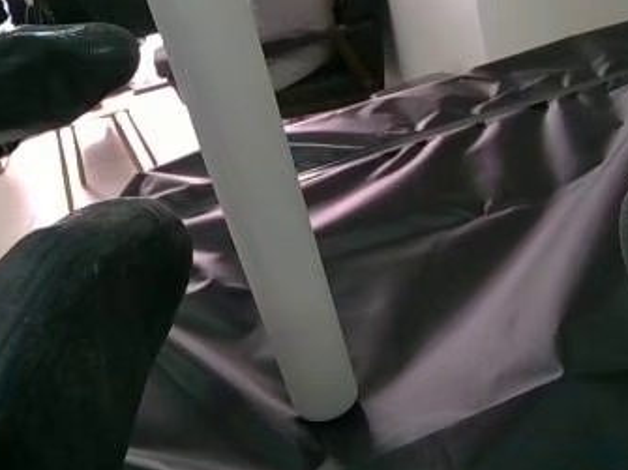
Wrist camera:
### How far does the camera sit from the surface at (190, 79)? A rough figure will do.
Roughly 24 cm

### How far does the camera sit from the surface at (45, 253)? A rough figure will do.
Roughly 8 cm

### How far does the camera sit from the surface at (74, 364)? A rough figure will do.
Roughly 7 cm

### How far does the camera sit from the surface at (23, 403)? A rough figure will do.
Roughly 6 cm

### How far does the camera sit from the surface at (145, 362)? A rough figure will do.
Roughly 9 cm

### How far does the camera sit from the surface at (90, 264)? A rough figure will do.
Roughly 8 cm

